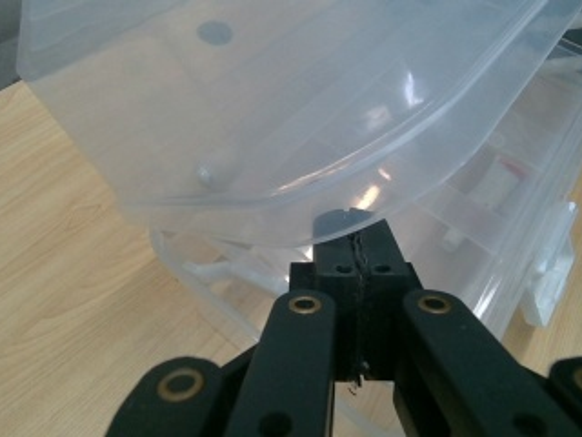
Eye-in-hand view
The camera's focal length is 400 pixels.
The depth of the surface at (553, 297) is 0.252 m.
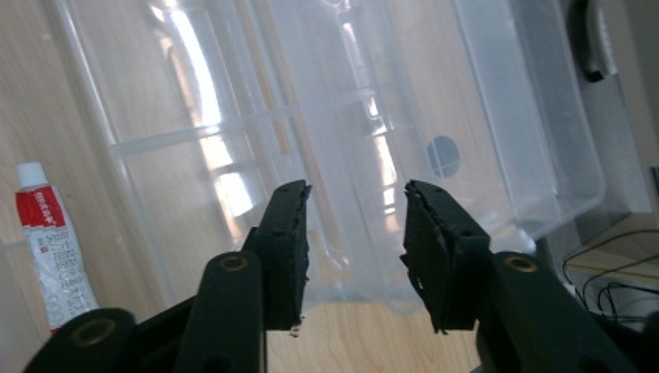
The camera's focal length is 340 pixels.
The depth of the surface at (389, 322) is 0.356 m.
